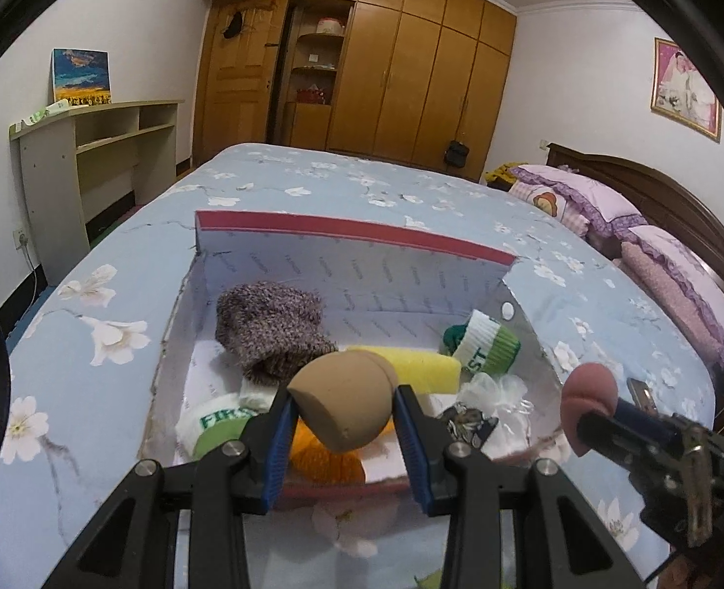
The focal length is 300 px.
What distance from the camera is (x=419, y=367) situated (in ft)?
0.595

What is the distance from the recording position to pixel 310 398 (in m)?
0.096

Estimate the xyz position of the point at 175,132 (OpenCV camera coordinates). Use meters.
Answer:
(-1.177, -1.081, 1.461)

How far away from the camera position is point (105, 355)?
6.53 inches

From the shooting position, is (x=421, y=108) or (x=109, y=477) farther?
(x=421, y=108)

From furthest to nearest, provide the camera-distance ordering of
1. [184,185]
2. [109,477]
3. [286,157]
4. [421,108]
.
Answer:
[421,108] → [286,157] → [184,185] → [109,477]

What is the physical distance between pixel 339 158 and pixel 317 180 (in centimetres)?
44.6

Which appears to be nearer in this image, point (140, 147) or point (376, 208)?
point (376, 208)

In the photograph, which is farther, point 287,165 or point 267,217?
point 287,165

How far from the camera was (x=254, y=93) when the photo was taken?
231.9 centimetres

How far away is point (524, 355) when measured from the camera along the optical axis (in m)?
0.241

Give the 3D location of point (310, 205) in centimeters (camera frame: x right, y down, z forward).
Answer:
(-9.3, -16.3, 52.5)

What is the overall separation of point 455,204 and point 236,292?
808 millimetres

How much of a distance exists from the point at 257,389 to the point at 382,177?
2.908ft

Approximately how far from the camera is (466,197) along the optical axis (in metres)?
1.009

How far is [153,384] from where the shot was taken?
0.125 metres

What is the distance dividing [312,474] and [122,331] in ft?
0.626

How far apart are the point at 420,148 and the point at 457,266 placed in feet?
9.074

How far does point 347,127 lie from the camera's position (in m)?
2.404

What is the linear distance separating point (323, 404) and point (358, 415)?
1.2 centimetres

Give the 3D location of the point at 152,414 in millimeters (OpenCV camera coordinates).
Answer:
(-105, 59, 115)

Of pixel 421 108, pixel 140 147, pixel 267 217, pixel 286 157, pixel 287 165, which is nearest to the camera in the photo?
pixel 267 217

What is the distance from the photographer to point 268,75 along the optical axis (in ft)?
7.268
